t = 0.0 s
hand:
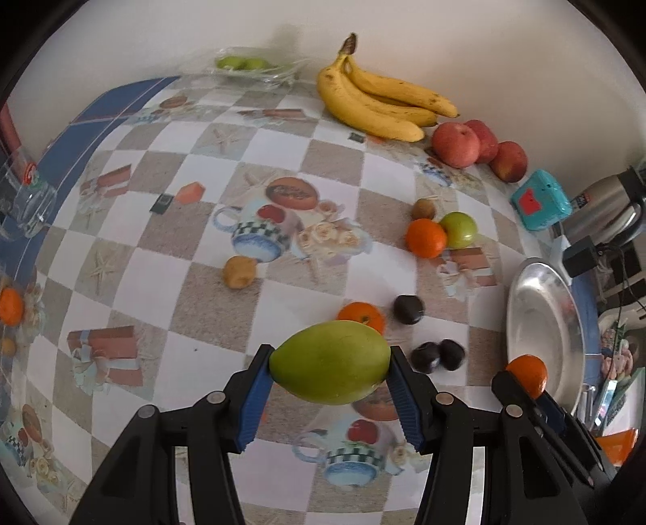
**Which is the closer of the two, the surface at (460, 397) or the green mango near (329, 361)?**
That's the green mango near (329, 361).

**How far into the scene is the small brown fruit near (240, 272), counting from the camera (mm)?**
It's 171 millimeters away.

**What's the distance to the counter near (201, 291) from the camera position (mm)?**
The counter near (201, 291) sits about 180 millimeters away.

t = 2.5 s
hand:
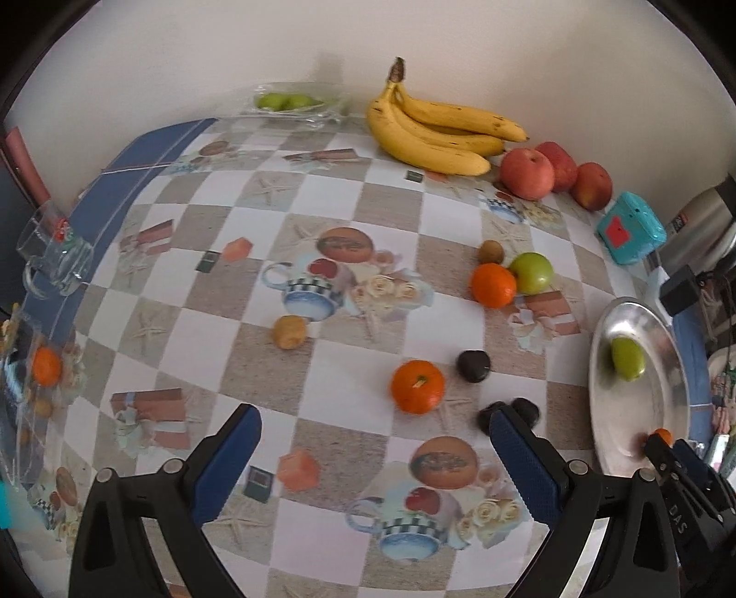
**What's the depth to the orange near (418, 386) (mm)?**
169 millimeters.

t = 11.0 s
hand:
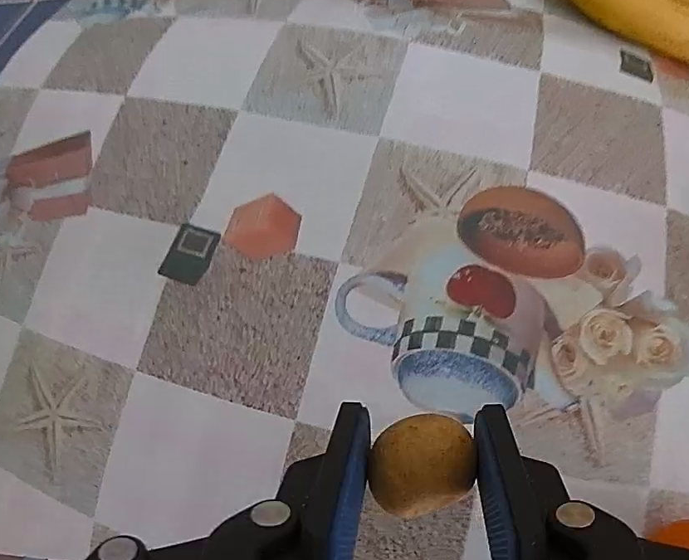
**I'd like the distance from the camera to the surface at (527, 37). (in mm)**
I'd estimate 234 millimeters.

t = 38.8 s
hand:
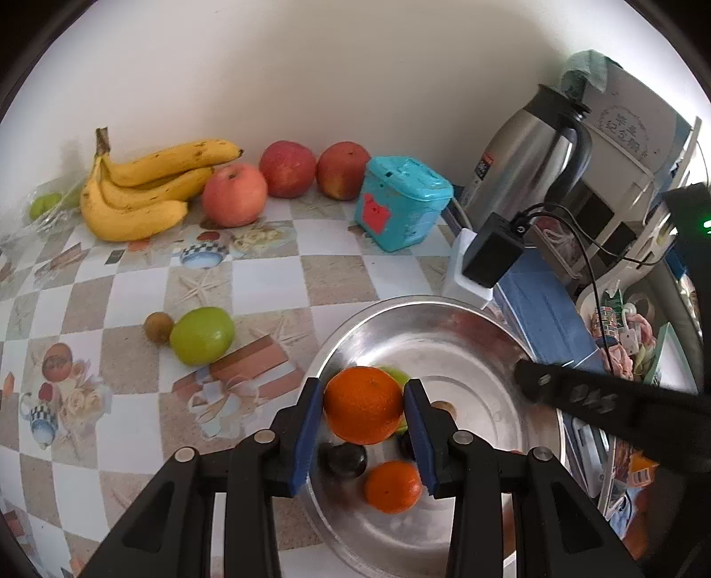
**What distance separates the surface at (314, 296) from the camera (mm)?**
Maybe 237 millimeters.

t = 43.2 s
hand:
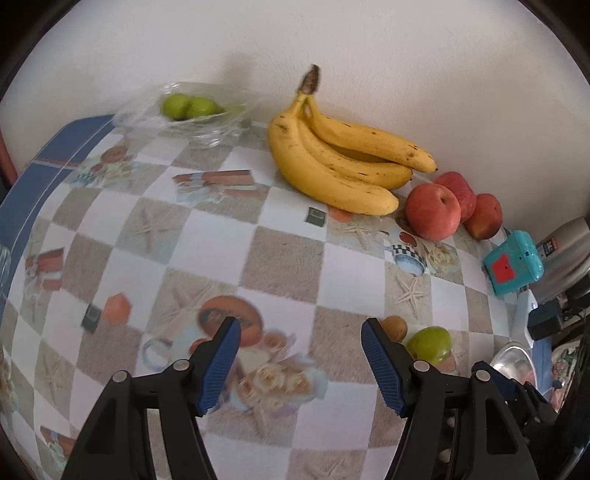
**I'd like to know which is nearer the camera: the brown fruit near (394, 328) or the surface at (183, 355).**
Should be the surface at (183, 355).

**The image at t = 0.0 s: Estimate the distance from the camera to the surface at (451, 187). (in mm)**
Its depth is about 282 millimeters.

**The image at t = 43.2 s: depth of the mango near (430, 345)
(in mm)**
I'd say 156 millimeters.

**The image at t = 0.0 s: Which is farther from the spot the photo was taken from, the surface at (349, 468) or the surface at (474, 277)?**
It's the surface at (474, 277).

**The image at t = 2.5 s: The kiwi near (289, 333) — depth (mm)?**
Roughly 191 millimeters.

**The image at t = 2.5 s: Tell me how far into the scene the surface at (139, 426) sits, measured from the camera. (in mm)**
Around 161 millimeters.

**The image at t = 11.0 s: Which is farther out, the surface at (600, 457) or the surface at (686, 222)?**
That's the surface at (686, 222).

